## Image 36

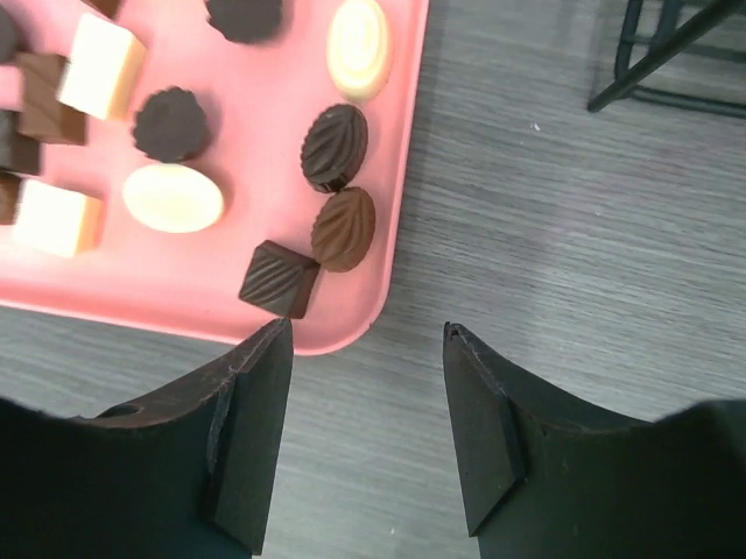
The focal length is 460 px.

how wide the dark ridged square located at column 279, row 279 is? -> approx. 26 mm
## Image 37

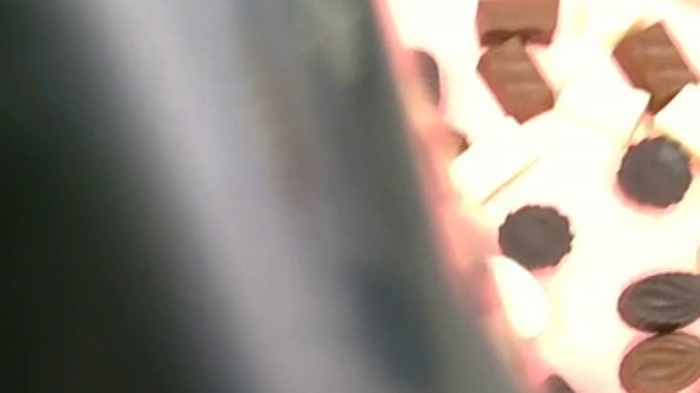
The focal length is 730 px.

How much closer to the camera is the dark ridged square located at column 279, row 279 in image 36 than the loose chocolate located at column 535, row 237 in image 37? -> 121 mm
